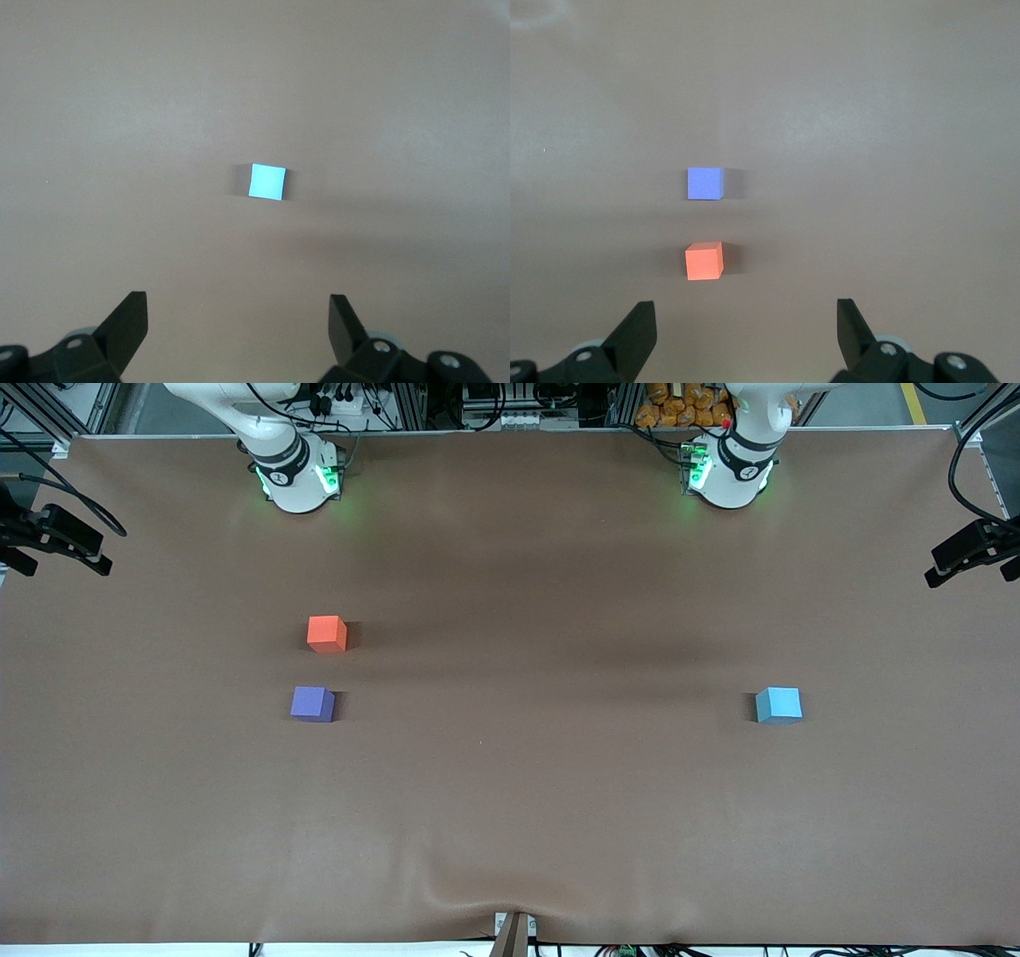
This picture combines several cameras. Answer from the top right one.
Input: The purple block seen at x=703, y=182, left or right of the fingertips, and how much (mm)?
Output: 105mm left
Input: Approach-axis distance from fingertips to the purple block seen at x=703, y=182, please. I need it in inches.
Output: 17.0in
